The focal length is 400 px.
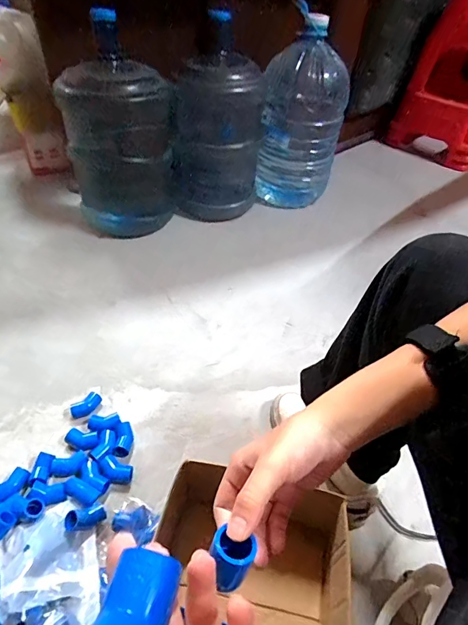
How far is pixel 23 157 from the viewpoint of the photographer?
4.200ft

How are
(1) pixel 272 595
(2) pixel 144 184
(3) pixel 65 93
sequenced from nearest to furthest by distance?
(1) pixel 272 595, (3) pixel 65 93, (2) pixel 144 184

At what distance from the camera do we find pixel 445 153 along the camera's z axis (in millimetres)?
1599

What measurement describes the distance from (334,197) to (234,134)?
19.53 inches

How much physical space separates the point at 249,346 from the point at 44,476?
45.2 centimetres

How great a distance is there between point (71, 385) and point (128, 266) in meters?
0.367

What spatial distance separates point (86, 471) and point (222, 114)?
857 millimetres

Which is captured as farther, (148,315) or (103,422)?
(148,315)

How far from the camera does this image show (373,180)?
142.7cm

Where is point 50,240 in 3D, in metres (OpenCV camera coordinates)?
(-0.504, -0.197, 1.115)

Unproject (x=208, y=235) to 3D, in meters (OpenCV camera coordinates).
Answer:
(-0.076, -0.233, 1.235)

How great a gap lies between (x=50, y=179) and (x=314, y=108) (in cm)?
81.9

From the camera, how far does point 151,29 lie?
866mm

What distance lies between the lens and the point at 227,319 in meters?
0.936

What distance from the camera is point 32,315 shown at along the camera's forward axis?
887 millimetres

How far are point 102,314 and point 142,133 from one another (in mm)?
455

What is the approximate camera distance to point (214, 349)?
86.9cm

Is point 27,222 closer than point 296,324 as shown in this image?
No

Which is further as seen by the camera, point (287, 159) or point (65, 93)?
point (287, 159)

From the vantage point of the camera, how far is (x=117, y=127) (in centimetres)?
97.1

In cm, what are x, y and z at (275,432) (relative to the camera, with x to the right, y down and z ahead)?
(3.0, 8.8, 29.2)

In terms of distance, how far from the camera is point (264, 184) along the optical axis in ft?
4.096

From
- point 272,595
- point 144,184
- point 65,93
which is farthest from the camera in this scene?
point 144,184
